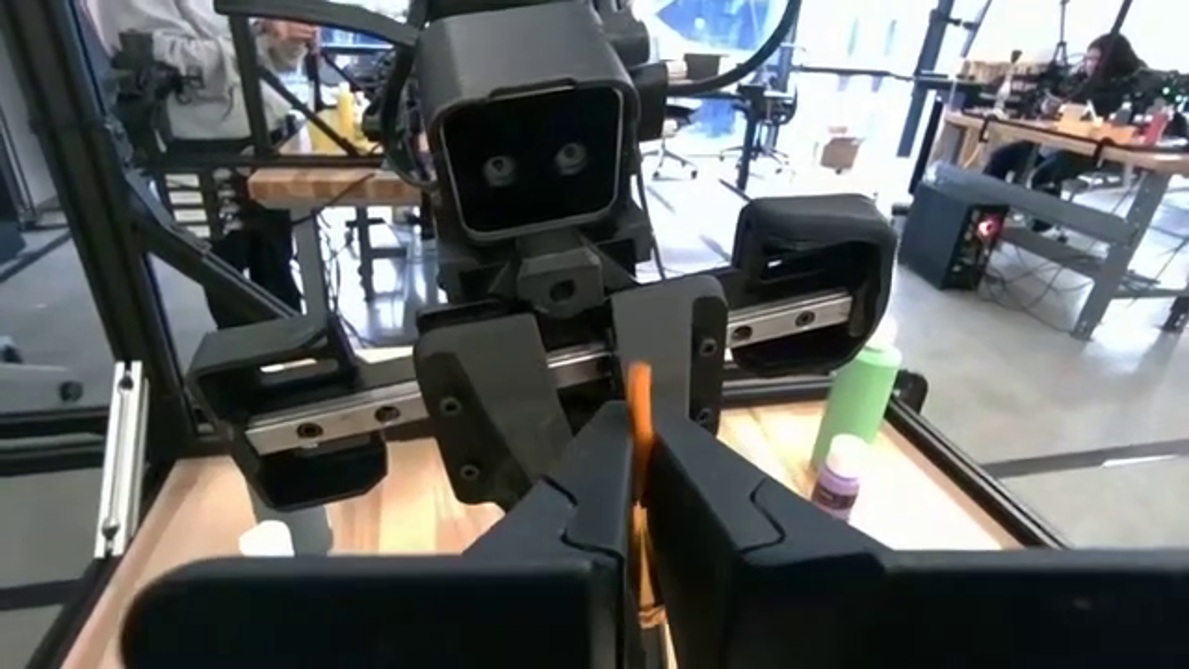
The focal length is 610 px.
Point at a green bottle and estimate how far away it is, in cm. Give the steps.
Location: (864, 380)
Edge pixels: (832, 389), (885, 406)
Apparent size = √((885 − 832)² + (406 − 389)²) = 56 px
Real size ≈ 4.7 cm
Depth = focal length × real size / apparent size = 610 × 4.7 / 56 = 51.2 cm
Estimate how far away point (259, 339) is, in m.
0.143
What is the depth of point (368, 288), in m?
2.584
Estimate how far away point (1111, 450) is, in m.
2.045
